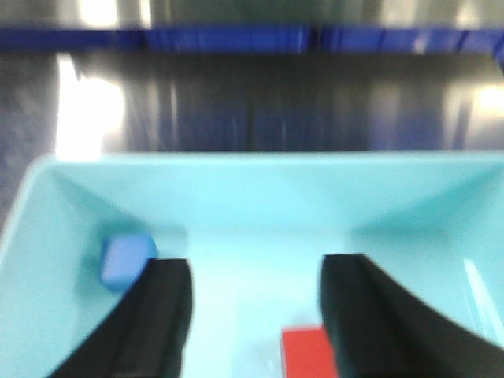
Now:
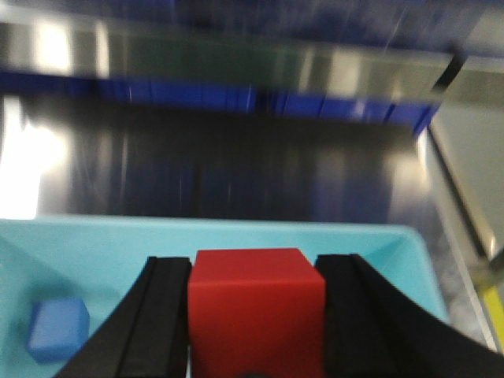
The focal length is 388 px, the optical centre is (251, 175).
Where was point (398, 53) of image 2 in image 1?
out of view
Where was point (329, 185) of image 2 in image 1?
[396, 117]
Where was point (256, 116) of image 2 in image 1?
[310, 52]
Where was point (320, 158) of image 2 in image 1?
[384, 90]
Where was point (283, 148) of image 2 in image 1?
[342, 82]
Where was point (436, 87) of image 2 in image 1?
out of view
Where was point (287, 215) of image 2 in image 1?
[350, 151]
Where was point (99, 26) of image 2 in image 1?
out of view
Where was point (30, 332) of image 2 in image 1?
[101, 265]
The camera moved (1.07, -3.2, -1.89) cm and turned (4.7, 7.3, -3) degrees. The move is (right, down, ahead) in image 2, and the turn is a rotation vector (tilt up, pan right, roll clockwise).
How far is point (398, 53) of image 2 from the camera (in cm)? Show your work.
Match in image 1: out of view, so can't triangulate
Estimated depth ≈ 46.1 cm
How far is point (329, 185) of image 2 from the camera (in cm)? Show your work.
Match in image 1: (396, 117)
Lens distortion: small
With the camera's turn undone = (396, 117) rotated by (-4.7, -7.3, 3) degrees = (343, 157)
Parallax in y = 157 - 185 = -28 px
Pixels from centre = 157 - 175 = -18 px
Depth = (focal length × move down - pixels from centre × move ahead) / parallax = (388 × (-3.2) - (-18) × (-1.89)) / (-28) = (-1241.6 - 34.02) / (-28) = -1275.62 / (-28) = 45.6 cm
